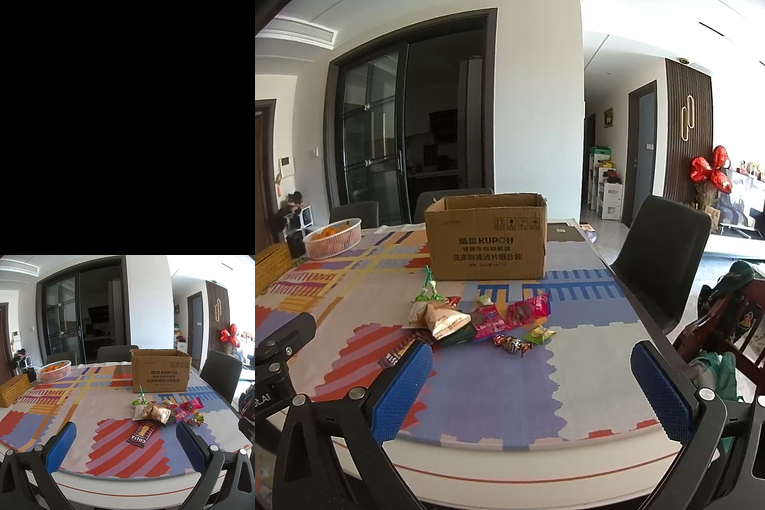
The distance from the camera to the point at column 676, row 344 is 36.2 centimeters.
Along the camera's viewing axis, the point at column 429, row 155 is 357.0 centimeters out.
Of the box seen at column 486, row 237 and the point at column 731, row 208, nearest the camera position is the box seen at column 486, row 237.
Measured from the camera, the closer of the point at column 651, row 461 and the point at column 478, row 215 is the point at column 651, row 461.
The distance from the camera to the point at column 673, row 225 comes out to 70.3 centimeters.
